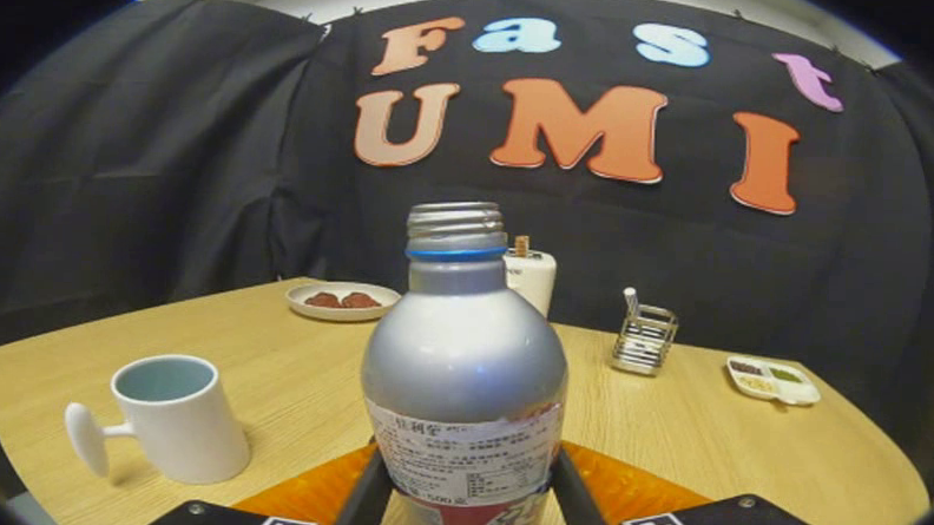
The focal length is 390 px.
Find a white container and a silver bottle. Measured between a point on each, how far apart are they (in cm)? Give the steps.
White container: at (534, 277), depth ≈ 49.5 cm
Silver bottle: at (464, 369), depth ≈ 9.6 cm
Difference in the image plane ≈ 11.7 cm
Depth difference = 49.5 - 9.6 = 39.9 cm
Distance = √(difference in the image plane² + depth difference²) = √(11.7² + 39.9²) = 41.6 cm
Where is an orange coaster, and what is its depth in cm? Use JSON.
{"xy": [302, 490], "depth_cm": 10.5}
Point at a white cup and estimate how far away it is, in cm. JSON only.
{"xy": [178, 419], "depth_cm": 15.8}
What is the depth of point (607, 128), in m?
0.638
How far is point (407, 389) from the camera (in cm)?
9.9
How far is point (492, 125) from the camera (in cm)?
71.7
